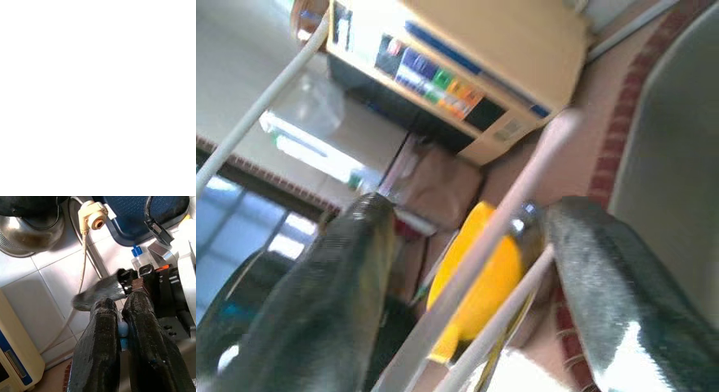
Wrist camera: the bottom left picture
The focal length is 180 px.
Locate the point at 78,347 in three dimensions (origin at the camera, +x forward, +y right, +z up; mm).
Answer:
(64, -7, -20)

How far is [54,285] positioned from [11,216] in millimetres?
225

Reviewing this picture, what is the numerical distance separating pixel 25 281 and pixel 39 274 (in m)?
0.048

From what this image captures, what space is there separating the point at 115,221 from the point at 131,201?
7.8cm

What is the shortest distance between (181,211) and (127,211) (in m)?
0.175

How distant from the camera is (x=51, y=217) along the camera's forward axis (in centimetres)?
45.5

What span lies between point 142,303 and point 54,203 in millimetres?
426

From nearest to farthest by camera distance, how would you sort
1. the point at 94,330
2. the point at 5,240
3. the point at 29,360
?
the point at 94,330, the point at 29,360, the point at 5,240

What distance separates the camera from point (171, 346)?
0.195 feet

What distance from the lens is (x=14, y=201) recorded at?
1.290 feet

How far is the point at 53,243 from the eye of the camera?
0.504m

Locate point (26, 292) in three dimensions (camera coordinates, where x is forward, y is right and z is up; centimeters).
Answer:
(55.7, -22.4, 0.4)

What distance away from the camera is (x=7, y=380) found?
0.382 metres

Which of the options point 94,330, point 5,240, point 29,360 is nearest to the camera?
point 94,330

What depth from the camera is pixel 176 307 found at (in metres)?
0.122

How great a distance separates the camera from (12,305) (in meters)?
0.548

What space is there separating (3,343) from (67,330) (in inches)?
8.43

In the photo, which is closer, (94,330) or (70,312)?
(94,330)

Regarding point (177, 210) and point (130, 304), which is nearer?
point (130, 304)

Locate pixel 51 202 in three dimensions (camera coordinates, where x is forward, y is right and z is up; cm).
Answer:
(41.7, -11.0, 21.8)

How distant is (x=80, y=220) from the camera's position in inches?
15.44

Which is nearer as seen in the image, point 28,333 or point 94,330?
point 94,330

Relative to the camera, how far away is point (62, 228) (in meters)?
0.499
